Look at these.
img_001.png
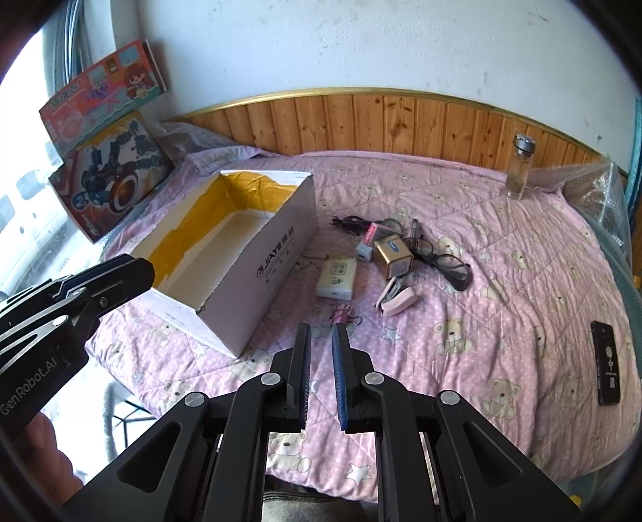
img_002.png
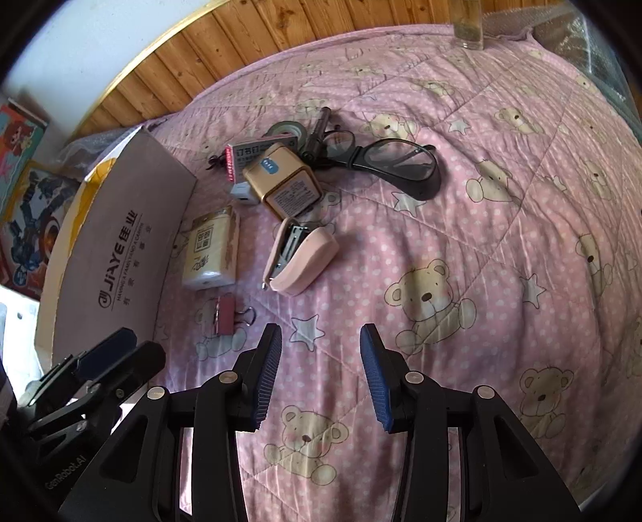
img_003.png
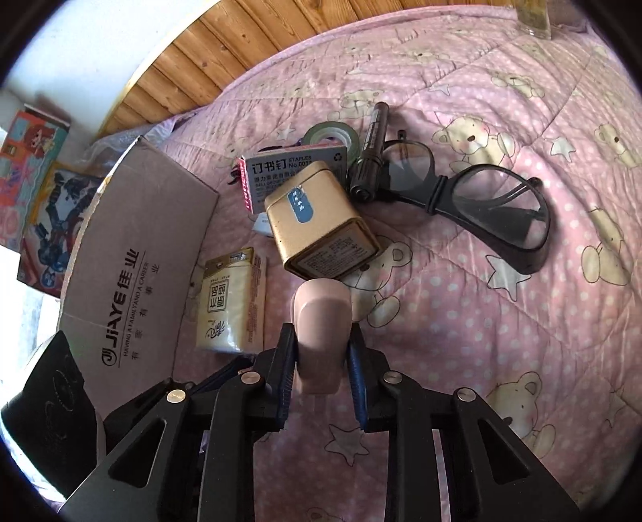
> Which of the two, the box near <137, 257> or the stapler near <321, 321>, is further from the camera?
The box.
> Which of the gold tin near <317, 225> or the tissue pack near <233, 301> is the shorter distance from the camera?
The gold tin.
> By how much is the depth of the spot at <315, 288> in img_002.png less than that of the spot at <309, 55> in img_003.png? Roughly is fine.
0.14 m.
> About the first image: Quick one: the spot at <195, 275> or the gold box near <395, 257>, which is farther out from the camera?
The spot at <195, 275>.
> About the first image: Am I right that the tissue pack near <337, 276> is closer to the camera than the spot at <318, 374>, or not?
No.
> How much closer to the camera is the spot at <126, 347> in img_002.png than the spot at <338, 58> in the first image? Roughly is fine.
0.39 m.
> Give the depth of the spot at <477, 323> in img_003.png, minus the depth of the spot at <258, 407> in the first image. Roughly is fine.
0.04 m.
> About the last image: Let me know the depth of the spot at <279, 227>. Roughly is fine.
0.13 m.
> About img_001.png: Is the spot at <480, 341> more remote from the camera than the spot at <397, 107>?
No.
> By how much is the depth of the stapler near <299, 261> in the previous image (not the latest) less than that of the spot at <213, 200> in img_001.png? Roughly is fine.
0.32 m.
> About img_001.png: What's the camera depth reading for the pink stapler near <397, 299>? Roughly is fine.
0.33 m.
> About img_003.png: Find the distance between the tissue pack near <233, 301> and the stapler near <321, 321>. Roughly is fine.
0.08 m.
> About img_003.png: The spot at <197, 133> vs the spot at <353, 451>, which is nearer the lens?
The spot at <353, 451>.
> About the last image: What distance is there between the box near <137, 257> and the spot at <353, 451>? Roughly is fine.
0.22 m.
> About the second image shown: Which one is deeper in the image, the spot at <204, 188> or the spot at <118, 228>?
The spot at <204, 188>.
